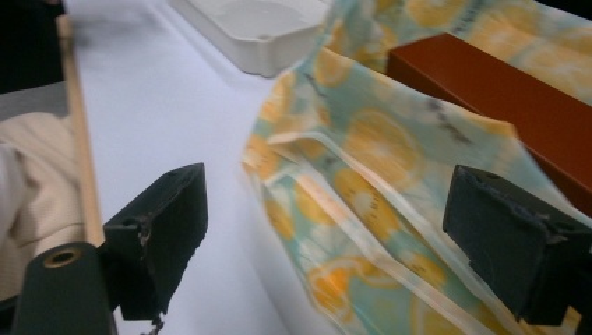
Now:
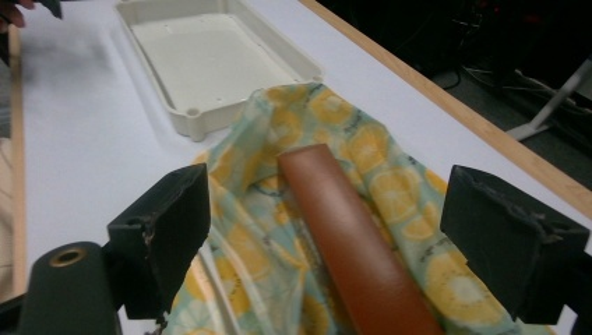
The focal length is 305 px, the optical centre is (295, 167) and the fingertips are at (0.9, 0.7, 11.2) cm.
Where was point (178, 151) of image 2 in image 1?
[250, 88]
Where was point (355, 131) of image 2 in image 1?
[473, 26]
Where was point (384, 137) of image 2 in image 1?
[529, 10]
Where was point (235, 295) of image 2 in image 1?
[377, 209]
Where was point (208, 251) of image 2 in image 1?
[323, 167]
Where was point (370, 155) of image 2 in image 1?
[507, 41]
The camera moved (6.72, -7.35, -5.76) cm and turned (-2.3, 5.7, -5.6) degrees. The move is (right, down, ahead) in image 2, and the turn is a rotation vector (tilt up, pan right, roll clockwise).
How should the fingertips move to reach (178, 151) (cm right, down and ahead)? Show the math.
Same point in image 1: (250, 88)
Lens distortion: small
Without the rotation = (250, 88) rotated by (2.3, -5.7, 5.6) degrees = (227, 68)
Disparity in y = 68 − 151 = -83 px
Pixels from centre = 68 − 167 = -99 px
Depth = (focal length × move down − pixels from centre × move ahead) / disparity = (305 × (-7.35) − (-99) × (-5.76)) / (-83) = (-2241.75 − 570.24) / (-83) = -2811.99 / (-83) = 33.9 cm
Right of the camera = (x − centre x) × depth / focal length = (178 − 295) × 33.9 / 305 = -13.0 cm
Down from the camera = (y − centre y) × depth / focal length = (151 − 167) × 33.9 / 305 = -1.8 cm
Offset = (right, down, depth) − fingertips = (-13.0, -1.8, 33.9) − (0.9, 0.7, 11.2) = (-13.9, -2.5, 22.7) cm
Between the fingers? no
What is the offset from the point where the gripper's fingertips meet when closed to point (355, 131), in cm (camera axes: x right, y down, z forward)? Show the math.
Same point in image 1: (473, 26)
Lens distortion: small
Without the rotation = (473, 26) rotated by (2.3, -5.7, 5.6) degrees = (450, 35)
Disparity in y = 35 − 131 = -96 px
Pixels from centre = 35 − 167 = -132 px
Depth = (focal length × move down − pixels from centre × move ahead) / disparity = (305 × (-7.35) − (-132) × (-5.76)) / (-96) = (-2241.75 − 760.32) / (-96) = -3002.07 / (-96) = 31.3 cm
Right of the camera = (x − centre x) × depth / focal length = (355 − 295) × 31.3 / 305 = 6.2 cm
Down from the camera = (y − centre y) × depth / focal length = (131 − 167) × 31.3 / 305 = -3.7 cm
Offset = (right, down, depth) − fingertips = (6.2, -3.7, 31.3) − (0.9, 0.7, 11.2) = (5.3, -4.4, 20.1) cm
Between the fingers? no
